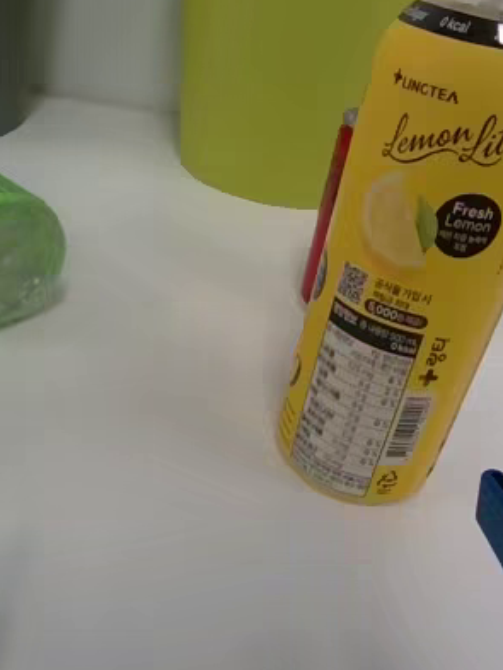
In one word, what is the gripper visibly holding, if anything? Nothing
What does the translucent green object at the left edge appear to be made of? It appears to be made of plastic.
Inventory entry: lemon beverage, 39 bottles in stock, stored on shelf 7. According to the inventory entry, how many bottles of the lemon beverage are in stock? 39 bottles
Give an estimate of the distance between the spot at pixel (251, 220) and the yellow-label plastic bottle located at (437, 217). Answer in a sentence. The distance separating the spot at pixel (251, 220) and the yellow-label plastic bottle located at (437, 217) is roughly 26.7 cm.
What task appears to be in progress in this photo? The camera appears to be viewing items on a white surface, possibly in preparation for picking one up.
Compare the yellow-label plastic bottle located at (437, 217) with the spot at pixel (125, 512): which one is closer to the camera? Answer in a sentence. Comparing how far the yellow-label plastic bottle located at (437, 217) and the spot at pixel (125, 512) are from the camera, the nearer is the yellow-label plastic bottle located at (437, 217).
